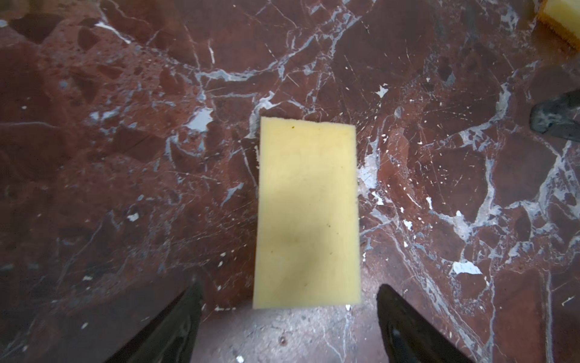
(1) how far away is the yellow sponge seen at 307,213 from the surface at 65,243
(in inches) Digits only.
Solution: 6.2
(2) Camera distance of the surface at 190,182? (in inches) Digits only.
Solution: 5.8
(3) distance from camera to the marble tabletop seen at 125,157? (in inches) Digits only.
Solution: 5.6
